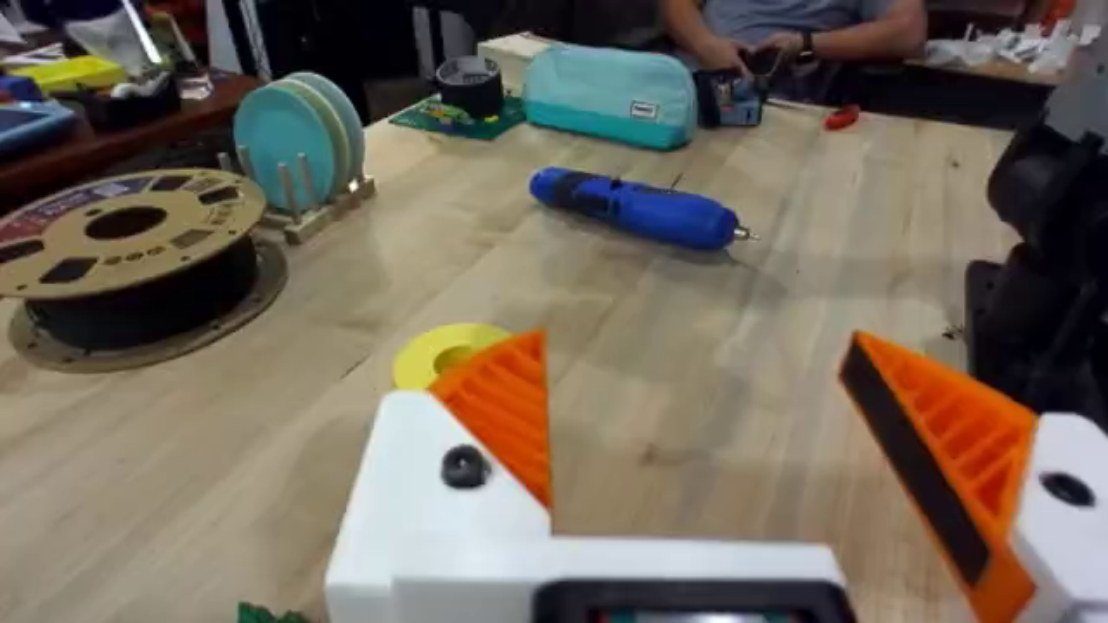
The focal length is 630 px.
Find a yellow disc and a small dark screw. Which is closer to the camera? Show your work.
Yellow disc: pixel (444, 346), depth ≈ 43.4 cm
Small dark screw: pixel (1063, 485), depth ≈ 14.3 cm
Compare the depths: 14.3 < 43.4
Closer to the camera: small dark screw
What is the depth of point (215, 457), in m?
0.376
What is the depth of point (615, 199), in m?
0.579
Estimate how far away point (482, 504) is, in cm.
12.6
